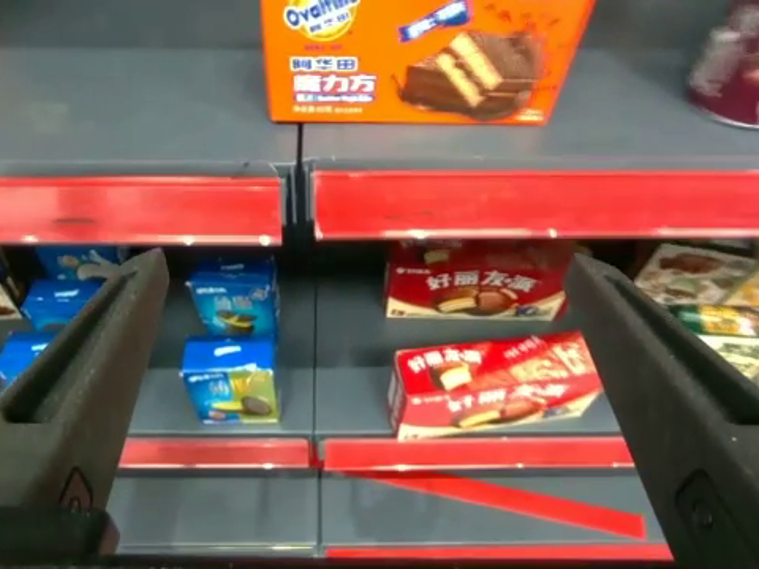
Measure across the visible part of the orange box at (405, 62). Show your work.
Real size ≈ 17.4 cm
Endpoints: (264, 62), (571, 62)
Apparent size = 571 - 264 = 307 px
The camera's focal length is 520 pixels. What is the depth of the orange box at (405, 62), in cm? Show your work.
Distance from the camera = focal length × real size / apparent size = 520 × 17.4 / 307 = 29.5 cm
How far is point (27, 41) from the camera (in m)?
0.398
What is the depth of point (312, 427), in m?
0.636
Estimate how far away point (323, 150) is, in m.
0.307
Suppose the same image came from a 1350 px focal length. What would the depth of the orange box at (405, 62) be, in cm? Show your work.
Distance from the camera = focal length × real size / apparent size = 1350 × 17.4 / 307 = 76.5 cm
